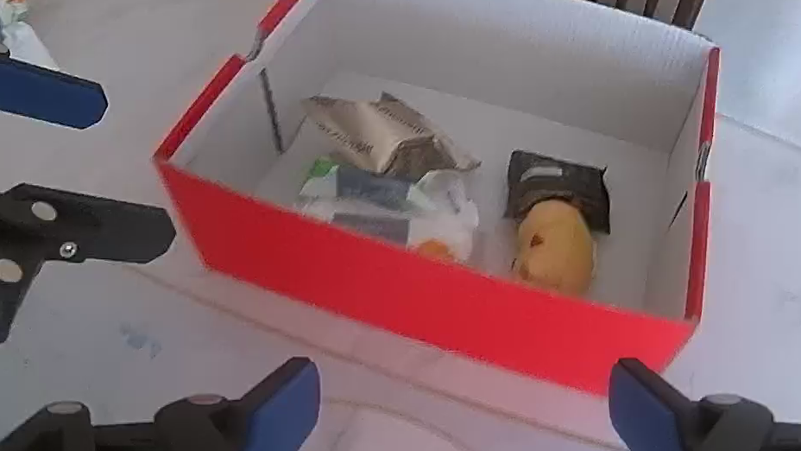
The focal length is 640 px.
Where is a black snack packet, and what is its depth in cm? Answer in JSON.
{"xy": [535, 177], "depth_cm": 40.7}
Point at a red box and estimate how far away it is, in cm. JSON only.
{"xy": [502, 64], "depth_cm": 45.2}
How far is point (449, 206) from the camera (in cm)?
37.0
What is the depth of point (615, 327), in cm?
28.0
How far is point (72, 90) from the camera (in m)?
0.183
